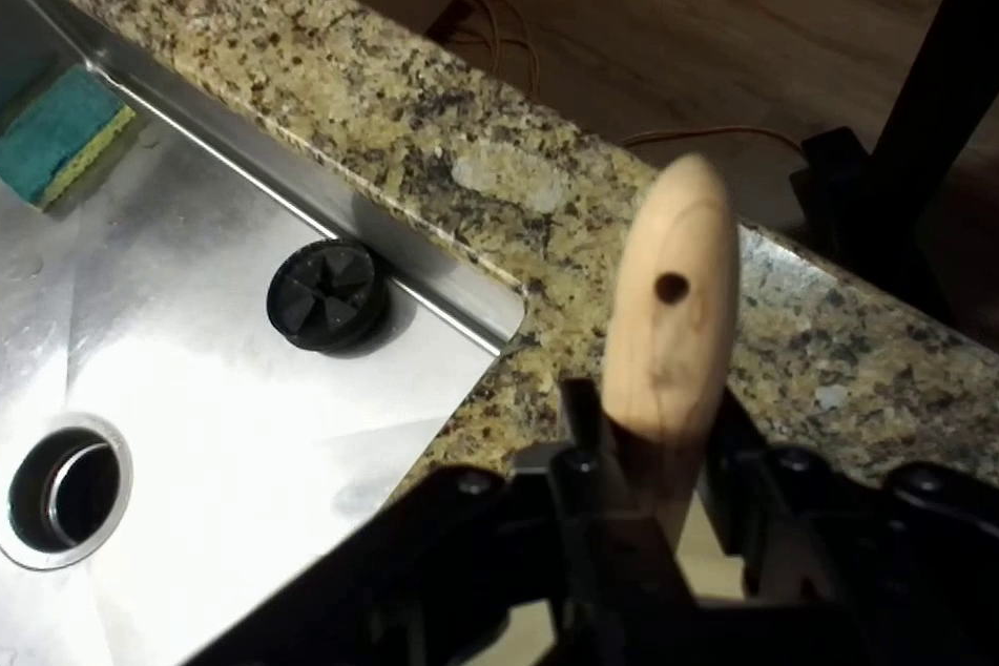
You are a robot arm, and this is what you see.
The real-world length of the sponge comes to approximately 11.0 cm.
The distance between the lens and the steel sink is 55.7 cm.
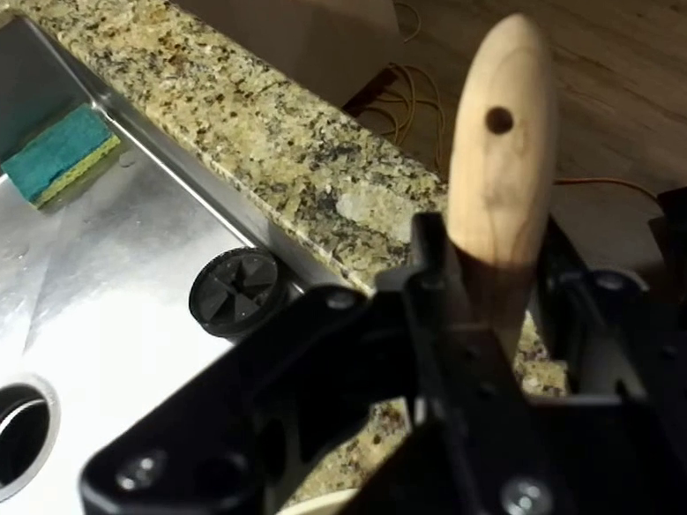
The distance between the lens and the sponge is 69.4 cm.
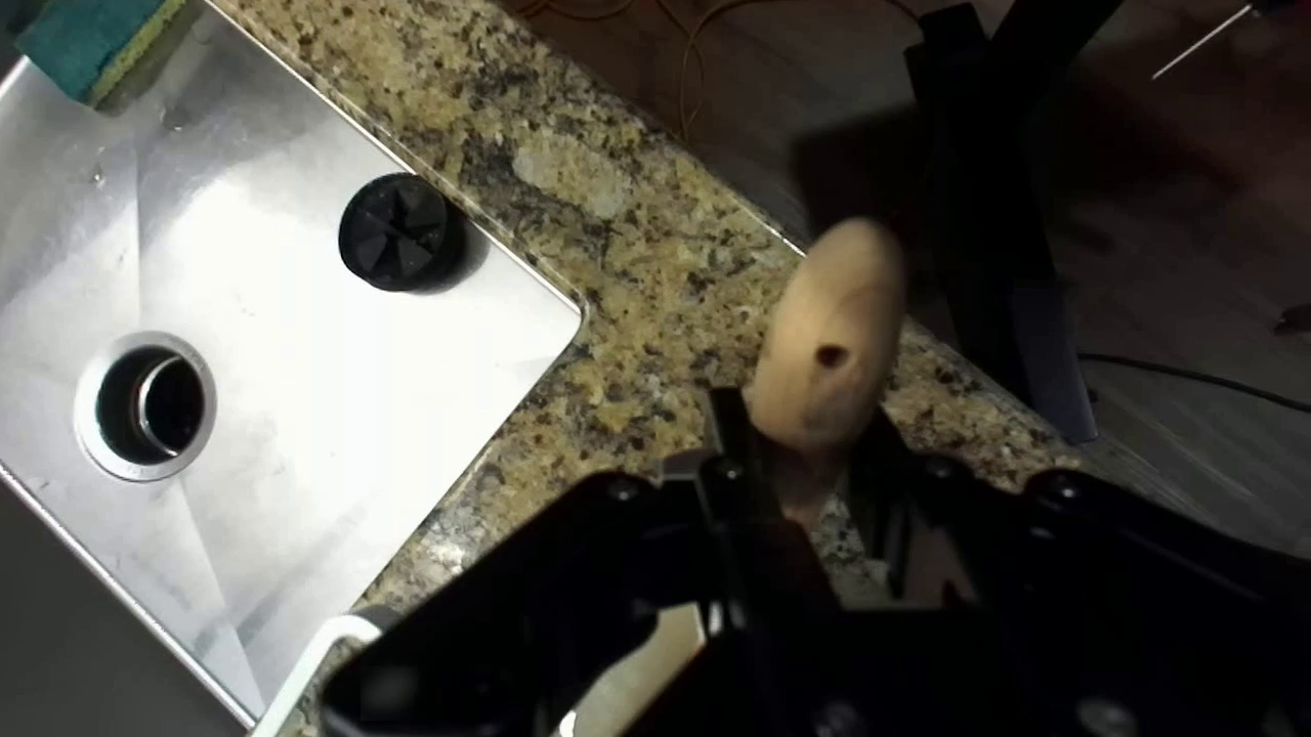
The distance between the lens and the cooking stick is 13.1 cm.
